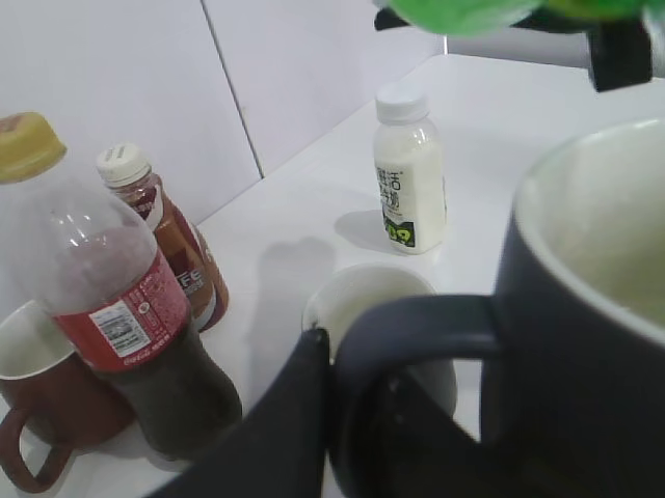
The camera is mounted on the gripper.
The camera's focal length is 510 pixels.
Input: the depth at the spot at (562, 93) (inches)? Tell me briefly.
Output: From the lens, the spot at (562, 93) is about 25.2 in away.
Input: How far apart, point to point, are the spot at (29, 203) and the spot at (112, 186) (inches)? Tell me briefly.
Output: From the spot at (29, 203) to the spot at (112, 186) it is 5.3 in.
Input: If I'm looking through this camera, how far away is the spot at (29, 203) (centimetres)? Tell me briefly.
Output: Along the camera's viewing axis, the spot at (29, 203) is 22.2 cm out.
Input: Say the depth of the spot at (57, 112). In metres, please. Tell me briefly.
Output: Relative to the camera, the spot at (57, 112) sits at a depth of 0.425 m.
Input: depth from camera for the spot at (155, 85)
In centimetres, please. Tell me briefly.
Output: The estimated depth of the spot at (155, 85) from the camera is 48.7 cm.
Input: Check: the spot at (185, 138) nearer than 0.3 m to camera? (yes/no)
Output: No.
